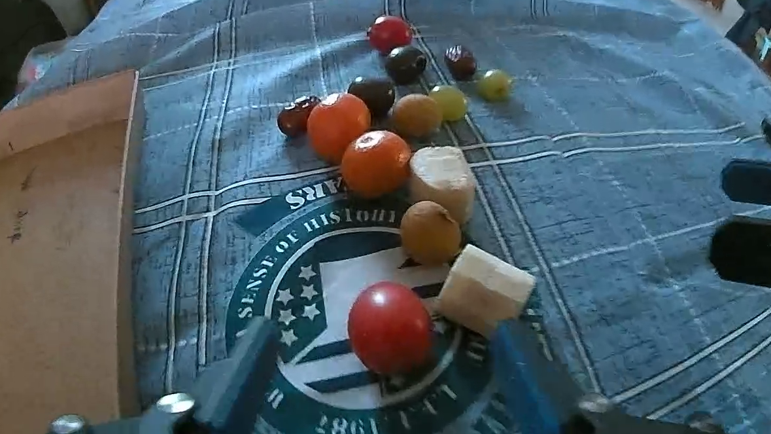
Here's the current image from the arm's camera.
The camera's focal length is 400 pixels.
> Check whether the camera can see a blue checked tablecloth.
Yes
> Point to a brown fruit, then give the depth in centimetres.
(430, 232), 16.6 centimeters
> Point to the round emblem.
(325, 299)
